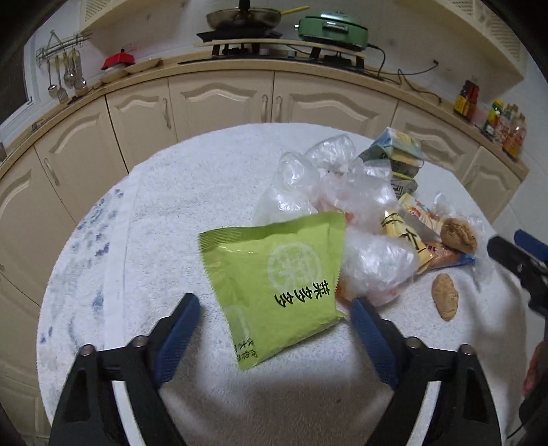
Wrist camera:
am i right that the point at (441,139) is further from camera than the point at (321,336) yes
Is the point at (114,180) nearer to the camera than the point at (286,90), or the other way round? the point at (286,90)
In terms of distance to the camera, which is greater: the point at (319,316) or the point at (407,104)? the point at (407,104)
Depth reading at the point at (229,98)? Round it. approximately 25 inches
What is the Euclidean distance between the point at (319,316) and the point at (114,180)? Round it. approximately 51 inches
